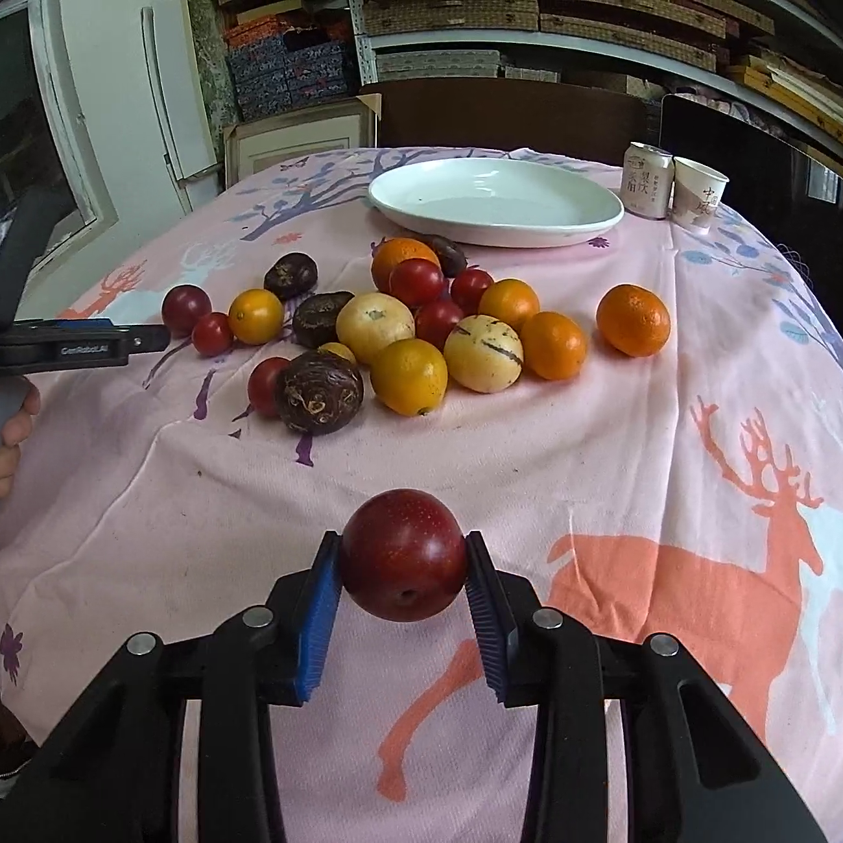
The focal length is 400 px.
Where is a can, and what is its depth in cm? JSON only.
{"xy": [648, 168], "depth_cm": 30.7}
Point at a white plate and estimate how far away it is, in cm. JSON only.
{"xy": [465, 200], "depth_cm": 36.8}
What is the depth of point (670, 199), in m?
0.336
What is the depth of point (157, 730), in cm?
4.4
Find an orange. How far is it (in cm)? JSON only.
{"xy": [634, 320], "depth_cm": 18.9}
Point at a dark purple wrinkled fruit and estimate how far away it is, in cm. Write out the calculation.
Pixel: (321, 388)
Edges: (277, 382), (361, 403)
Size in the image = sqrt((361 - 277)^2 + (403 - 382)^2) = 87 px
Physical size: about 4.0 cm
Distance from the camera = focal length * physical size / size in the image = 400 * 4.0 / 87 = 18.4 cm
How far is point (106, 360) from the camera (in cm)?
16.9
